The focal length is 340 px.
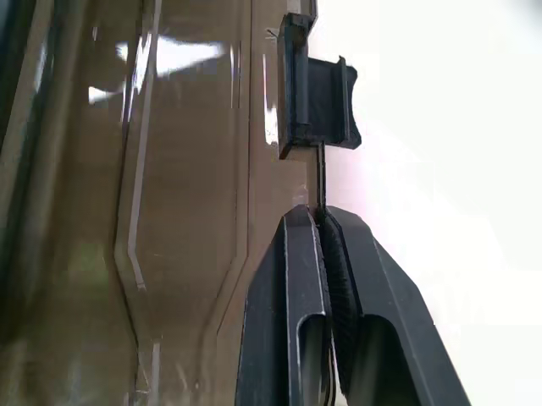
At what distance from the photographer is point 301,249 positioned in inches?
2.80

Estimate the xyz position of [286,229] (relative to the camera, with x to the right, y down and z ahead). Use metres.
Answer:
(0.005, 0.006, 0.078)

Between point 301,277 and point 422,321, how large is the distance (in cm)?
2.3

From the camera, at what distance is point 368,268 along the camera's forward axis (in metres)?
0.065

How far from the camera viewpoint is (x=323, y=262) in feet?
0.226

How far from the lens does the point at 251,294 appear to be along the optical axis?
0.211 ft

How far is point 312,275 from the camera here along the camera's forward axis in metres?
0.065

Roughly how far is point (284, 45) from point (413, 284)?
0.249ft

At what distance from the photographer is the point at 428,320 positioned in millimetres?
60

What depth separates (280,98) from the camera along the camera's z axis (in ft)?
0.320

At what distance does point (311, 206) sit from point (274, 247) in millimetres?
31

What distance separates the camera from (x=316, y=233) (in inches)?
3.02

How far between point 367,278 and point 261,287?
0.80 inches

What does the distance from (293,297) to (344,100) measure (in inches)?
2.52

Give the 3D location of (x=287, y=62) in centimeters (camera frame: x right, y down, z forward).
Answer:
(0.6, -4.2, 9.8)

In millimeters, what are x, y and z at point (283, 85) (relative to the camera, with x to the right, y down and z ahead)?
(5, -34, 97)

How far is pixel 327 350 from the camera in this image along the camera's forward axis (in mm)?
62

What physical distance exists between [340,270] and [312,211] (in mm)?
32
